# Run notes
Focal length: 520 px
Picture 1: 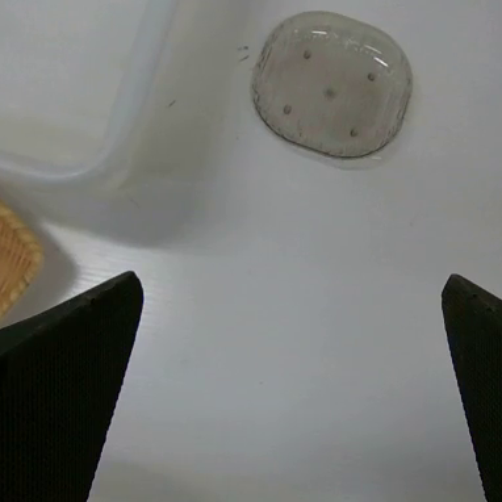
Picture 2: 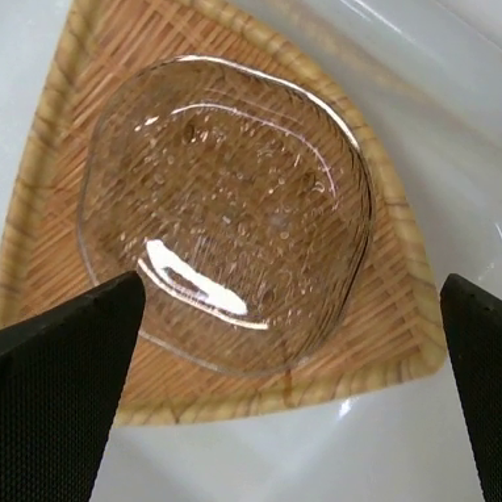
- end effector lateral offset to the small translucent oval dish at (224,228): 4 cm left
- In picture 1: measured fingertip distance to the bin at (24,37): 44 cm
